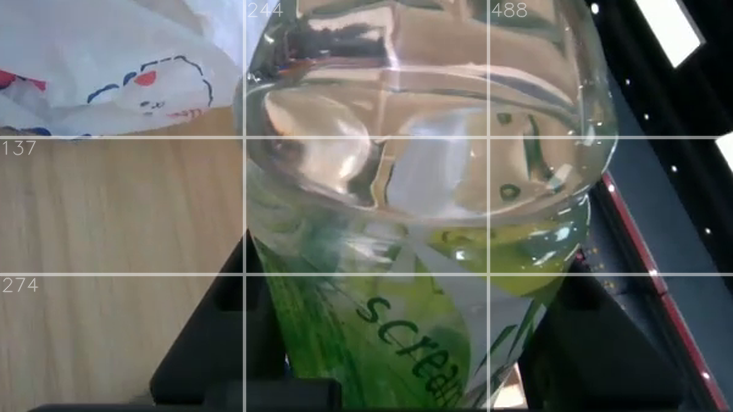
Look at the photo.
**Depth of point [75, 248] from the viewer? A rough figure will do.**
6 inches

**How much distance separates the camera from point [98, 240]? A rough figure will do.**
7 inches

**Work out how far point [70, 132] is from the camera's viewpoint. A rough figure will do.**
6 inches

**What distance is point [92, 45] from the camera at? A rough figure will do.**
6 inches

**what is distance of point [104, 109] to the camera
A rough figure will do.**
7 inches

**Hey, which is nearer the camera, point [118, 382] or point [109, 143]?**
Point [118, 382]

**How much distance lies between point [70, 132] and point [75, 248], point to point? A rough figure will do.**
2 inches

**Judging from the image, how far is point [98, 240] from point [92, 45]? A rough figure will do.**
3 inches

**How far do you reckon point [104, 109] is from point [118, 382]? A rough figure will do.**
4 inches

